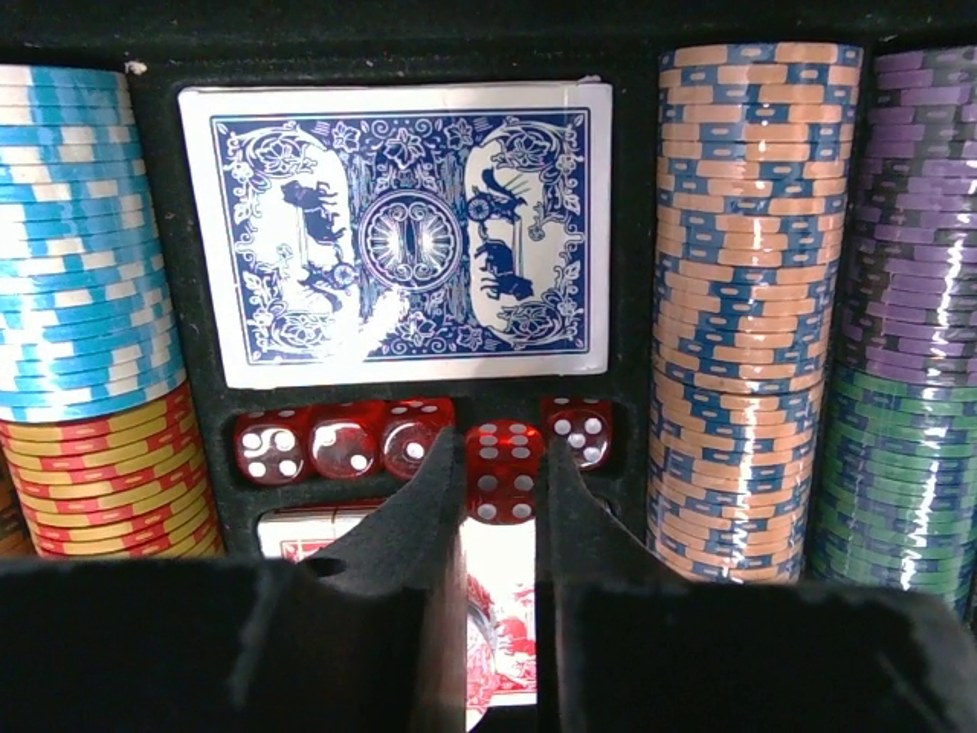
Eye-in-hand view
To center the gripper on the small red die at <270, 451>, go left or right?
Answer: Left.
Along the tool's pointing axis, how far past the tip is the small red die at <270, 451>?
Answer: 0.006 meters.
